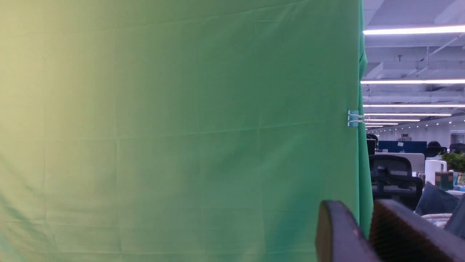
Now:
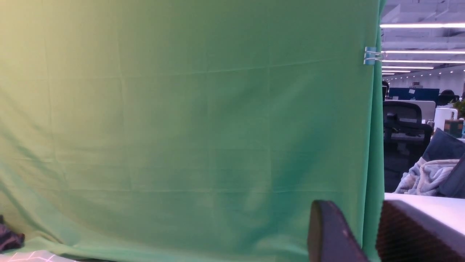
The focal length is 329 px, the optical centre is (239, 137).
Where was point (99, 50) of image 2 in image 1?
[97, 113]
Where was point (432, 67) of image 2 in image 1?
[418, 119]
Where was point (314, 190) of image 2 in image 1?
[308, 250]
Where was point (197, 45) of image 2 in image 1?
[191, 108]
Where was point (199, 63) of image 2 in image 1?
[193, 125]
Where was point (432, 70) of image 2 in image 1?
[418, 122]
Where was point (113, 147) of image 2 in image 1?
[105, 207]
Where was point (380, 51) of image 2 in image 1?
[364, 112]
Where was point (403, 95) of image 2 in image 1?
[392, 148]
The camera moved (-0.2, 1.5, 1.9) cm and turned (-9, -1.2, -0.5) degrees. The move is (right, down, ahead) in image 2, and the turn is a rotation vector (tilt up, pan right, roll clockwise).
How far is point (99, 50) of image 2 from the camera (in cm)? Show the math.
In image 1: (97, 113)
Lens distortion: small
Corrected for the turn = (97, 113) rotated by (9, 1.2, 0.5) degrees = (102, 59)
Shift in y = 59 − 50 = 9 px, too small to triangulate
Depth ≈ 71.4 cm
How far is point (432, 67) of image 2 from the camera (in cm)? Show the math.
In image 1: (418, 119)
Lens distortion: small
Corrected for the turn = (418, 119) rotated by (9, 1.2, 0.5) degrees = (431, 67)
Shift in x = 431 − 432 = -1 px, too small to triangulate
Depth ≈ 548.4 cm
